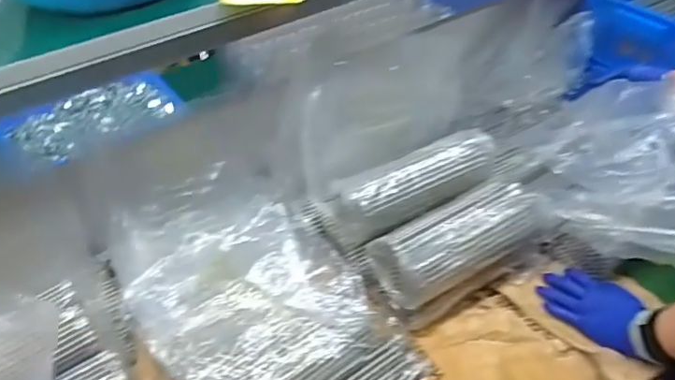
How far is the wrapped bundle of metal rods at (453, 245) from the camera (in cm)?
78.6
